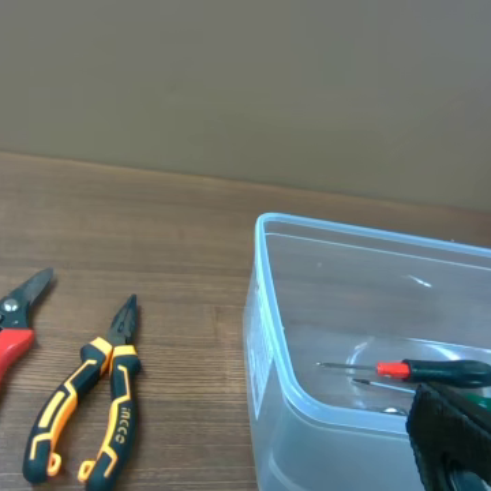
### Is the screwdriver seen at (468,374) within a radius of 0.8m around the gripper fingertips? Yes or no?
yes

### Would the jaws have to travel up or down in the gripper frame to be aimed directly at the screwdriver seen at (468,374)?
down

